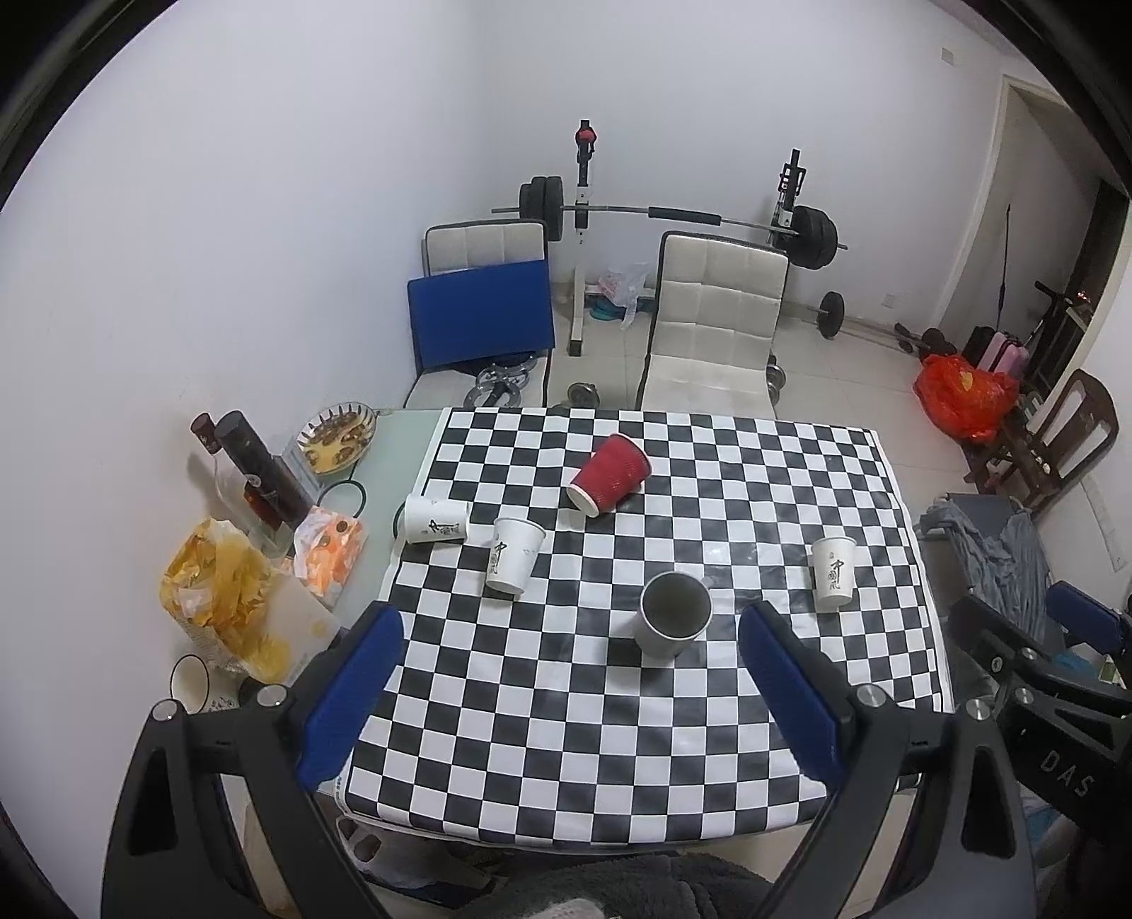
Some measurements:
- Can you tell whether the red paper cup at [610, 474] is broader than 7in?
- No.
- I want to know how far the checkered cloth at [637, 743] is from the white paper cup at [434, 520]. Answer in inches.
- Somewhere around 15.8in.
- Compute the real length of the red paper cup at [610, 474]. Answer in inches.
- 5.0in.
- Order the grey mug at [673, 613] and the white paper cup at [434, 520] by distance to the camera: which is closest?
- The closer one is the grey mug.
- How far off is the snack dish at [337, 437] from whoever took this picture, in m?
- It's about 0.750m away.
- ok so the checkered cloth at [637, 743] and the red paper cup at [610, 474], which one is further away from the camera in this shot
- The red paper cup is farther.
